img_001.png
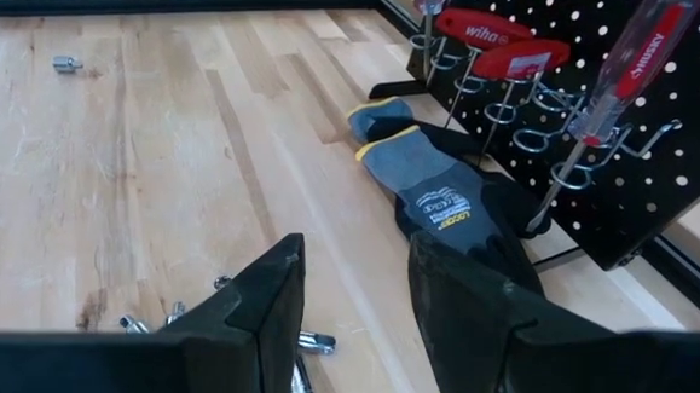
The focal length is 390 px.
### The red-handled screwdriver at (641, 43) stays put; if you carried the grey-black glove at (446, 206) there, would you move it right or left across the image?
right

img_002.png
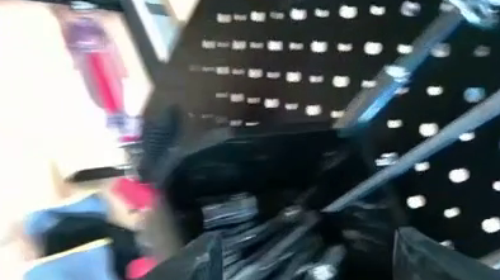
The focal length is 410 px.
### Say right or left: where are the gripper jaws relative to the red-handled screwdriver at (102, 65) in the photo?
right

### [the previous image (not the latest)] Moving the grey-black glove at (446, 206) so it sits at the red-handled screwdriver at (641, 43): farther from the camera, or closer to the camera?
closer

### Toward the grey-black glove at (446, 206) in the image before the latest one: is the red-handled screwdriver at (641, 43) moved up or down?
down

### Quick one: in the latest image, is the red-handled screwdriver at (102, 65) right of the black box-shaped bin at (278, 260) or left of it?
left

